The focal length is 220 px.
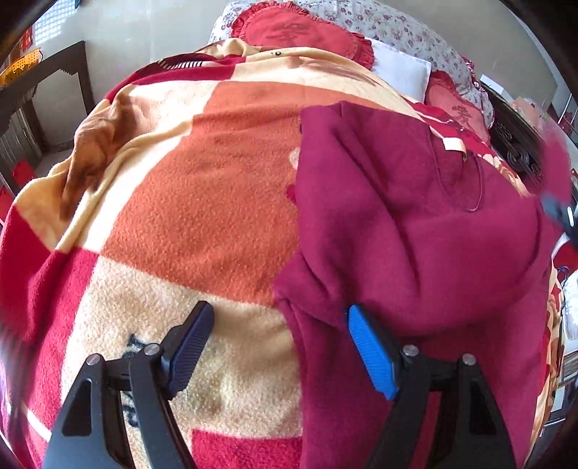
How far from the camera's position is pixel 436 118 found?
312 mm

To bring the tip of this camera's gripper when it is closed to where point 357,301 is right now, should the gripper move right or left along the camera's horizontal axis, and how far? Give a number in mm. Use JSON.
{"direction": "right", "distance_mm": 44}

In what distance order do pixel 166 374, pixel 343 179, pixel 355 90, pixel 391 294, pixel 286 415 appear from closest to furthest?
pixel 166 374 → pixel 286 415 → pixel 391 294 → pixel 343 179 → pixel 355 90

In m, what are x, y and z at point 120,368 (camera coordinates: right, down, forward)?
(-0.062, 0.048, 0.060)

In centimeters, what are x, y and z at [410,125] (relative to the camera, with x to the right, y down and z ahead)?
(13.8, -12.8, 17.7)

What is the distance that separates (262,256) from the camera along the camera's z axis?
5.18 inches

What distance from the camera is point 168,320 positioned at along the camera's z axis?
102 millimetres

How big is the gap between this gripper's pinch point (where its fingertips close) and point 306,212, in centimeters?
5.8

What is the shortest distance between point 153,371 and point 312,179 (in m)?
0.133

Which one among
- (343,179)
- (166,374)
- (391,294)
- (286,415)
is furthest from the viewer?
(343,179)

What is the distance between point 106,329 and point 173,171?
11.5 cm

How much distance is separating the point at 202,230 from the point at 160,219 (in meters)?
0.028

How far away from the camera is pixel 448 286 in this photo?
11.7 cm

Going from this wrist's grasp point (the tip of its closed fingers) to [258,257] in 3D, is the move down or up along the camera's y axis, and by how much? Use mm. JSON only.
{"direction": "up", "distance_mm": 29}

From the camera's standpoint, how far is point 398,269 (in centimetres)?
11.9

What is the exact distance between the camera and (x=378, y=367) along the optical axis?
7.3 cm

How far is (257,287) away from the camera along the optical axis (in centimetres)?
12.4

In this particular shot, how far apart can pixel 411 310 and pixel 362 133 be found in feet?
0.504

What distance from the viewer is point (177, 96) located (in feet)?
0.598

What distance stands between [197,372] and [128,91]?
316 mm

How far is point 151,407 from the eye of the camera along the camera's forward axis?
0.144ft

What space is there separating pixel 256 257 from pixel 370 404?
0.110 meters

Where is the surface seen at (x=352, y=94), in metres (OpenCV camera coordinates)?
(0.089, -0.185, 0.212)

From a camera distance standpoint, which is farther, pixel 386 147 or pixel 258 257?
pixel 386 147

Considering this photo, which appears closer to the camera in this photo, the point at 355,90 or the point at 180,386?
the point at 180,386

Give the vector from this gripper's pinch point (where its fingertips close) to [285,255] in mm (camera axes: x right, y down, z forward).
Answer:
(4, -29, 5)

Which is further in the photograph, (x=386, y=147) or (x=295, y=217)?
(x=386, y=147)
